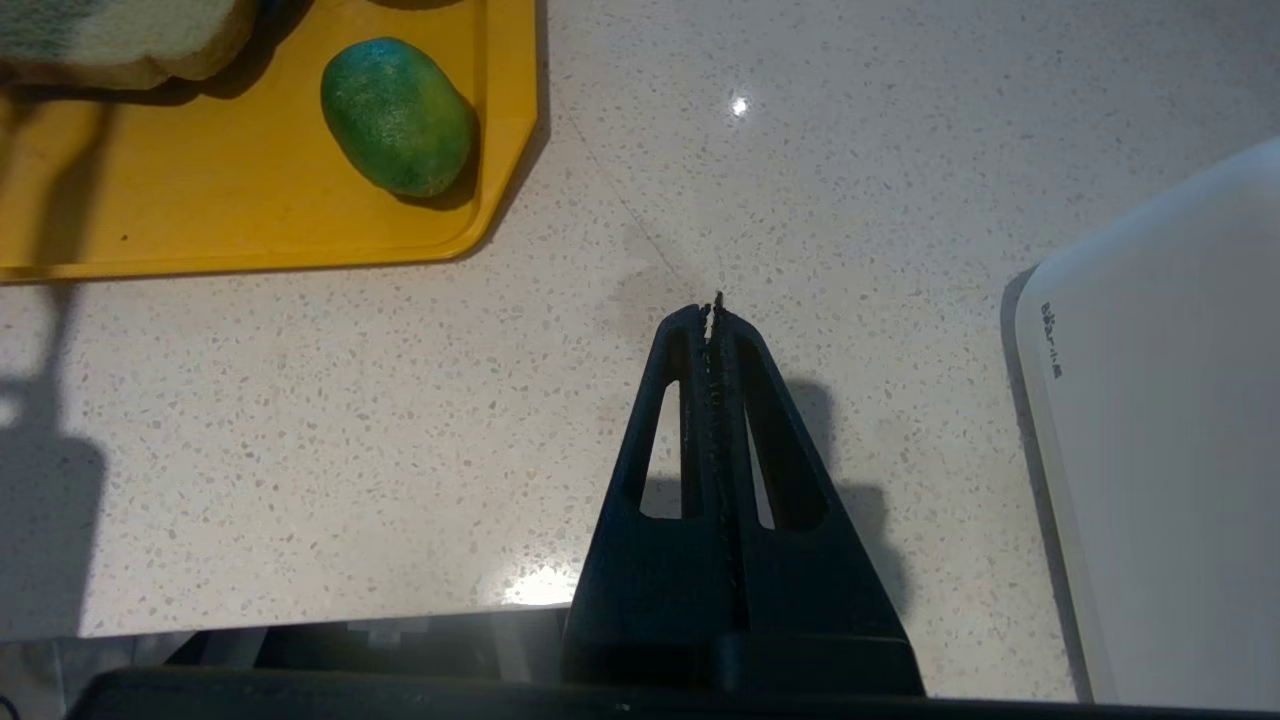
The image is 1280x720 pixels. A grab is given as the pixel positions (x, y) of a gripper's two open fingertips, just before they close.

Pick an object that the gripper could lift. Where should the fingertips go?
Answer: [[326, 168], [482, 92]]

